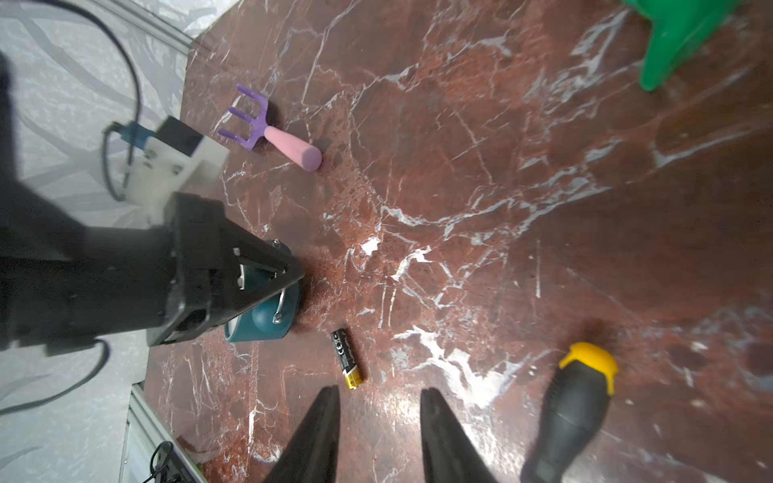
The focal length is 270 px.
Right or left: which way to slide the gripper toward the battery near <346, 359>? Left
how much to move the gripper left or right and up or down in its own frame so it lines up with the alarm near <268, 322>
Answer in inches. 4.2in left / 3.7in down
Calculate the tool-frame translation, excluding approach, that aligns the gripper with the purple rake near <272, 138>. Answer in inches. 5.2in left / 1.8in up
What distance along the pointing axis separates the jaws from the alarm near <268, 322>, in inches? About 5.5in
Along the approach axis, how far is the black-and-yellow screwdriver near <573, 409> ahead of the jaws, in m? About 0.028m
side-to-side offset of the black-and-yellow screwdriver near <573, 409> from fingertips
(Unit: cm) 10.1cm right
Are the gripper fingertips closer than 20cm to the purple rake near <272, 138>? No
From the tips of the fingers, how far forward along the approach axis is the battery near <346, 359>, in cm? About 11.3cm
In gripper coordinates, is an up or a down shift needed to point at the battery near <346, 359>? Down
